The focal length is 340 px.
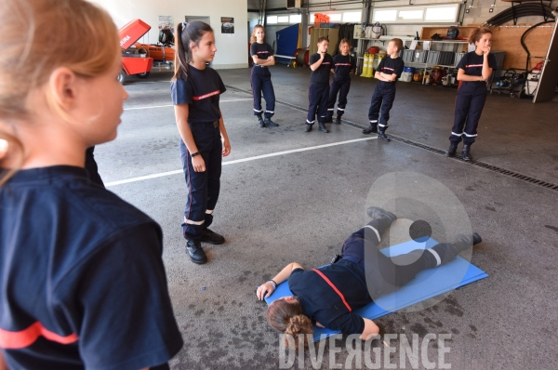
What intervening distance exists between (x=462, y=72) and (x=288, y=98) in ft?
17.3

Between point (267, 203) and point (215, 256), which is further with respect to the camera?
point (267, 203)

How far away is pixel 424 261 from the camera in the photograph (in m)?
2.50

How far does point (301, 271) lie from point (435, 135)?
497 centimetres

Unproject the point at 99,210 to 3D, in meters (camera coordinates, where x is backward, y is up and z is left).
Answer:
(-0.56, -0.04, 0.30)

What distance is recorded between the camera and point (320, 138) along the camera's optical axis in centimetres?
582

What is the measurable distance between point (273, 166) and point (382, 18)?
13153 mm

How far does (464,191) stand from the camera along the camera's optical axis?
3.88m

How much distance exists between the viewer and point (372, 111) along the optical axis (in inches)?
237

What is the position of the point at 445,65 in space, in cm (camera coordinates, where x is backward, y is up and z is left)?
(-1193, 420, -583)

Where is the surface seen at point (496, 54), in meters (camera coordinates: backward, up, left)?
(-10.77, 4.15, -6.89)

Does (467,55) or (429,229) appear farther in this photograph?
(467,55)

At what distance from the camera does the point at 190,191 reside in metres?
2.52

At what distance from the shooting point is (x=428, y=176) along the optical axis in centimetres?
432

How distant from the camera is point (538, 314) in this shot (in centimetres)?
219

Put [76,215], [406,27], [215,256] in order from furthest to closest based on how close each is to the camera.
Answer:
1. [406,27]
2. [215,256]
3. [76,215]

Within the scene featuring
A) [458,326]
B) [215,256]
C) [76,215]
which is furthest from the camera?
[215,256]

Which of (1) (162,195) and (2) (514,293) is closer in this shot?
(2) (514,293)

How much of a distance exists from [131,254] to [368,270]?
1.89 meters

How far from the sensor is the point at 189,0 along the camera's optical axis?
14.3 m

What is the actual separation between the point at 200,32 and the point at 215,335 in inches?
73.9

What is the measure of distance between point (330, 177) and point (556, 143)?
436cm

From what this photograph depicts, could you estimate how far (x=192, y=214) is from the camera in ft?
8.45
